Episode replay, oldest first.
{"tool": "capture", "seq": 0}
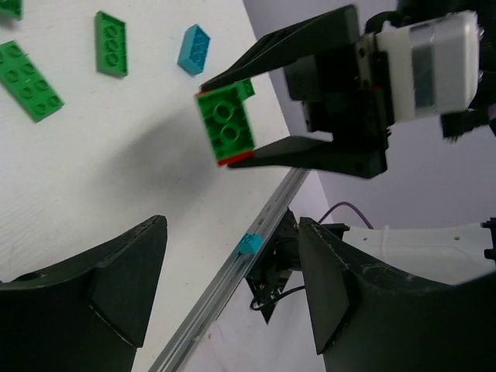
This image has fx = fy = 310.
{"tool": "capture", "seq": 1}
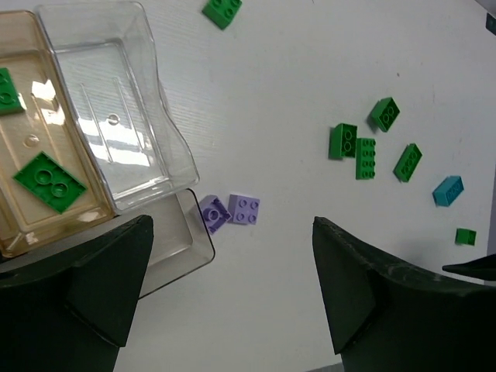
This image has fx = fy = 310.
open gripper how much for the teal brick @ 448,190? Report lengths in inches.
About 1.5 inches across.

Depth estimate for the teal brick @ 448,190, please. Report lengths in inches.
22.4 inches from the camera.

